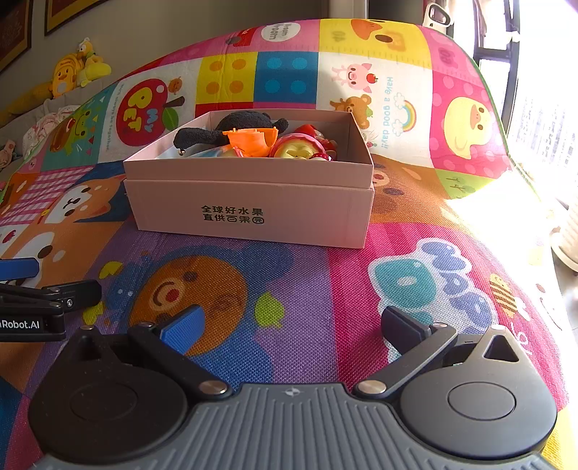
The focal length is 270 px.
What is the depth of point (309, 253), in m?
0.200
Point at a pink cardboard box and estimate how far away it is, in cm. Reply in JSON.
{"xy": [253, 213], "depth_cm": 19.3}
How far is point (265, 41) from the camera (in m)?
0.363
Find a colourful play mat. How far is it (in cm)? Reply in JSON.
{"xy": [325, 275], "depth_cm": 18.3}
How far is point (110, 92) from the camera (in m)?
0.383
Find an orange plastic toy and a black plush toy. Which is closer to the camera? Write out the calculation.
Orange plastic toy: pixel (253, 141), depth ≈ 23.0 cm
Black plush toy: pixel (242, 125), depth ≈ 26.3 cm
Depths: 23.0 < 26.3
Closer: orange plastic toy
